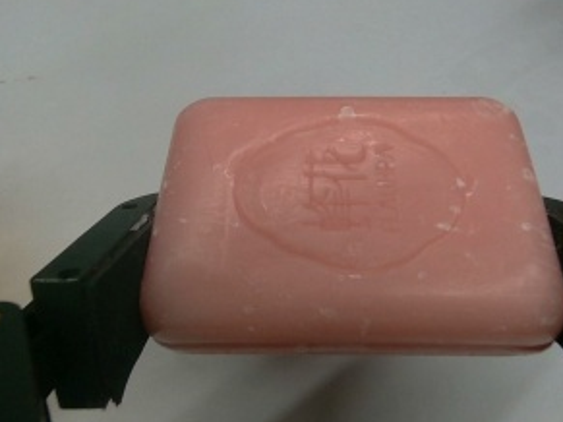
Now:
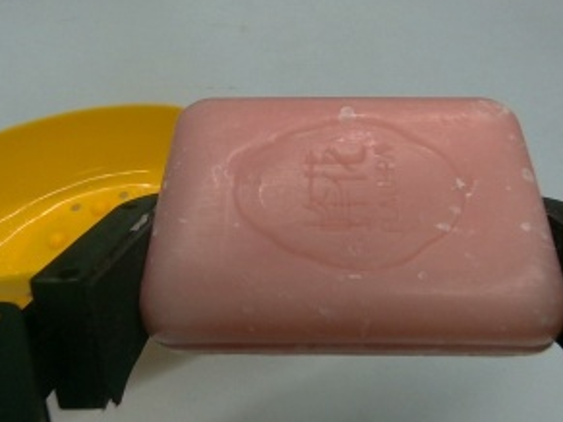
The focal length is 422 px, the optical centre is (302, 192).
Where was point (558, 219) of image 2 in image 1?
on the gripper
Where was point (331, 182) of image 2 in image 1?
moved
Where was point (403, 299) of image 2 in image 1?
moved
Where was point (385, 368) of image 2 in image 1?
out of view
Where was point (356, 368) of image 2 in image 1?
out of view
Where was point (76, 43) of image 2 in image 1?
out of view
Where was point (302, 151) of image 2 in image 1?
moved
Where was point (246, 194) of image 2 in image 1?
moved
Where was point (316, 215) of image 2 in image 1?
moved
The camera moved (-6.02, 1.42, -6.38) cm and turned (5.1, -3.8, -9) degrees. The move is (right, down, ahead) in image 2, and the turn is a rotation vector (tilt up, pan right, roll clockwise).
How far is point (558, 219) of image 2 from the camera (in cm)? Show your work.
In image 1: it moves with the camera, so can't triangulate
Depth ≈ 8.0 cm
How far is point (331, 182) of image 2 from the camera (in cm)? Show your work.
In image 1: it moved, so can't triangulate
Depth ≈ 7.9 cm
